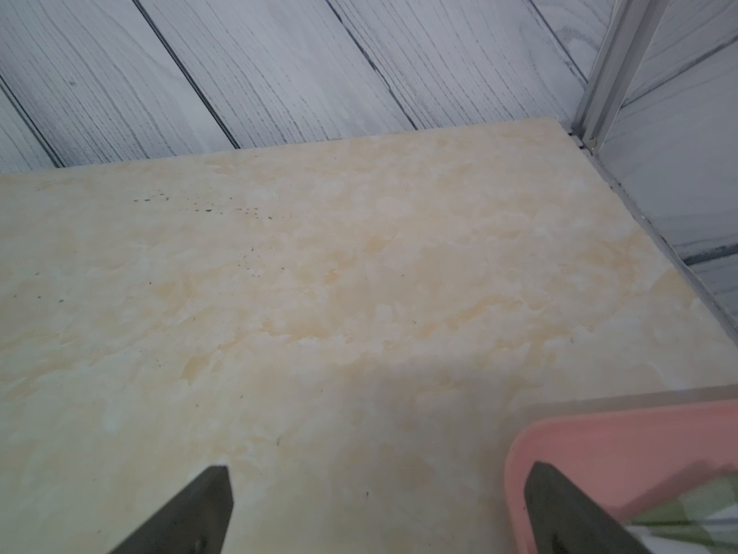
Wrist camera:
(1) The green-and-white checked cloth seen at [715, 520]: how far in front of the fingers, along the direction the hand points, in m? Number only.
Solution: 0.019
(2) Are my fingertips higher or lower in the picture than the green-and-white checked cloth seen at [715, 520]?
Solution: higher
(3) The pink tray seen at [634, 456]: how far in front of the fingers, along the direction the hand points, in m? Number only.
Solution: 0.046
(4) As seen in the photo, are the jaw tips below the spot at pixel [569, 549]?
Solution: no
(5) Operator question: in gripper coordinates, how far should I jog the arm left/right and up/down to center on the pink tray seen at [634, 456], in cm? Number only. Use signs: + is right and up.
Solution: (13.0, -5.6)
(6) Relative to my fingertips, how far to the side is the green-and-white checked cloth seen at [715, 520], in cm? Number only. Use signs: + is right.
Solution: 14.8
